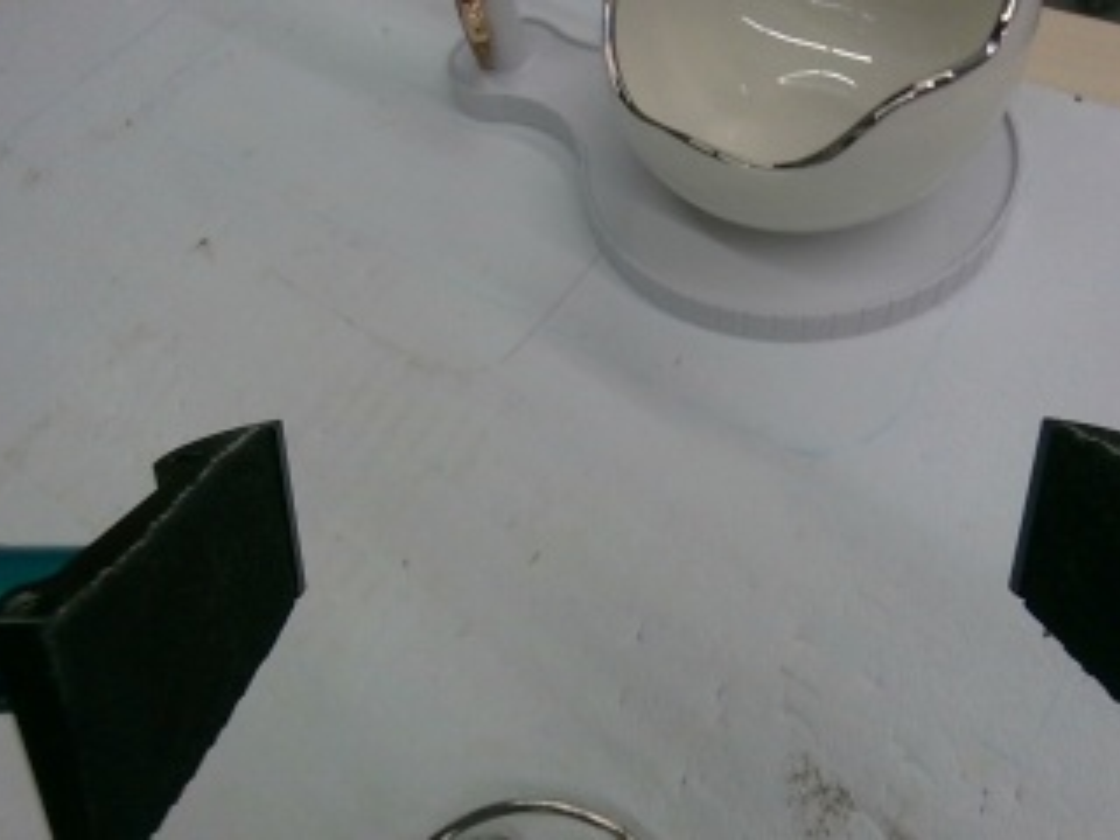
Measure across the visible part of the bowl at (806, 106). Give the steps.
True size ≈ 11.6 cm
Opposite edges: (621, 115), (1002, 115)
Size in the image = 1002 − 621 = 381 px
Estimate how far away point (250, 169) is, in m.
0.37
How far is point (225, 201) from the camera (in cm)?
35.9
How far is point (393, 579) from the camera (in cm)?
25.4
